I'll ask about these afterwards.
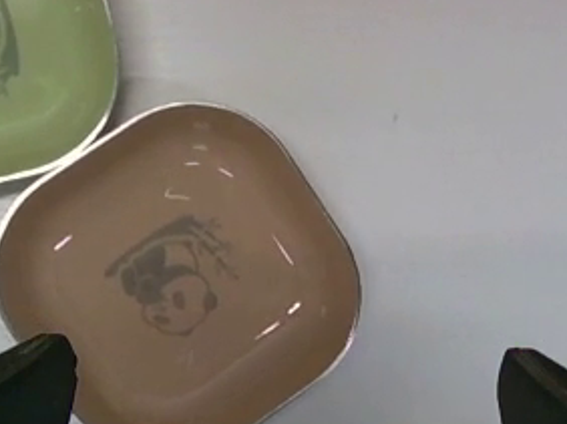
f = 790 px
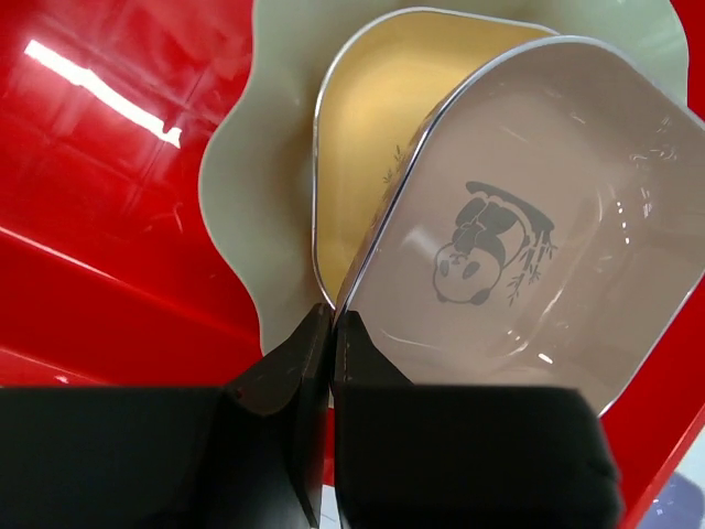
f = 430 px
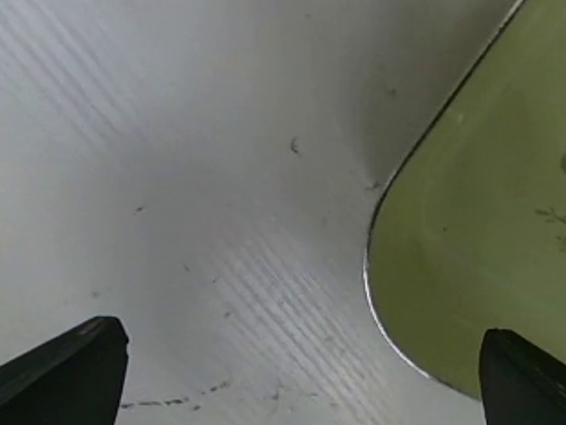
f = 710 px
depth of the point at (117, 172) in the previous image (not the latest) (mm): 190
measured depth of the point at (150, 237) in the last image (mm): 218
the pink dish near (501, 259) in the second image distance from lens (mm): 177
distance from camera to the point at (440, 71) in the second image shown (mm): 188
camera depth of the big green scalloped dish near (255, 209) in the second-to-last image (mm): 157
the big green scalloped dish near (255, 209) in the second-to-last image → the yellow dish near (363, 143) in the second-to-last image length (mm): 61
